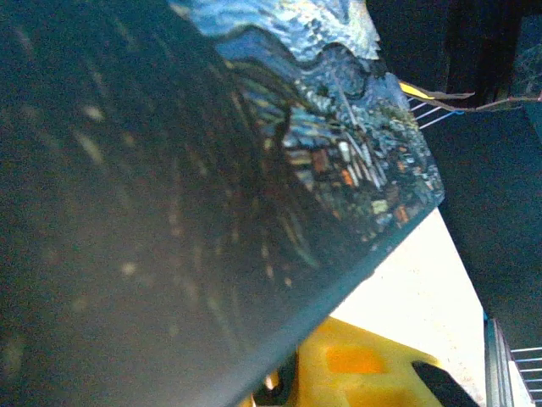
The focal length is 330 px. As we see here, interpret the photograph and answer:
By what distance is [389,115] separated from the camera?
0.086 metres

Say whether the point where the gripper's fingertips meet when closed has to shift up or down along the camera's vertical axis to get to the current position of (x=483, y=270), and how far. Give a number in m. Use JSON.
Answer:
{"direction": "down", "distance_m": 0.086}

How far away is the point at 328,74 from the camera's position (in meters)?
0.068

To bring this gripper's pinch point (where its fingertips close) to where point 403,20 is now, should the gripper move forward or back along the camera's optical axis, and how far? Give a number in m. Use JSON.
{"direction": "forward", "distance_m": 0.034}

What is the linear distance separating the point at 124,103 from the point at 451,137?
0.645 meters

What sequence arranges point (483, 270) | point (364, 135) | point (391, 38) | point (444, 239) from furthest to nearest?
point (483, 270) > point (444, 239) > point (391, 38) > point (364, 135)

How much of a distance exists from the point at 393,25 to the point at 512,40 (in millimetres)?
42

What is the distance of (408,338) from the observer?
0.808 feet

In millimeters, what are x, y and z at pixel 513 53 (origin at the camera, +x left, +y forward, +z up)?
(-76, 102, 47)

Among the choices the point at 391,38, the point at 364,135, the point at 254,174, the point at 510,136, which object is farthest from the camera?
the point at 510,136

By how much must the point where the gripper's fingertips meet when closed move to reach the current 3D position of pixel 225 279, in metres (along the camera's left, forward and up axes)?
(0.007, -0.053, 0.025)

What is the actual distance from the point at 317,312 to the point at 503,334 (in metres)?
0.700

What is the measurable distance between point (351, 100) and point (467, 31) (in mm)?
87

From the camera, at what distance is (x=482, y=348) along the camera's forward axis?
0.425m

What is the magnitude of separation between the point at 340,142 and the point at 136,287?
0.046 m

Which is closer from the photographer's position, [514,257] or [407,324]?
[407,324]

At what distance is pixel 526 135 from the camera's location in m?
0.521

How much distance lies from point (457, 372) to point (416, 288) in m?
0.091

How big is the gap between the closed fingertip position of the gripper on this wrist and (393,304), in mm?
184

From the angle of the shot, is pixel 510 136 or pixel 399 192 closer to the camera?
pixel 399 192

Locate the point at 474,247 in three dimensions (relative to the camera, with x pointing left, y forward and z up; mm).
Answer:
(-364, 584, -79)

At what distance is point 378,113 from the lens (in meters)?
0.081

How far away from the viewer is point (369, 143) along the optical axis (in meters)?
0.074

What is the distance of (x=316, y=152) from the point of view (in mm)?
59

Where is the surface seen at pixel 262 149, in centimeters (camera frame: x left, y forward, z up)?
(0.1, 5.0, 0.8)

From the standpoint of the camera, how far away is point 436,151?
59.4 cm

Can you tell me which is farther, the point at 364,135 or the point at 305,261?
the point at 364,135
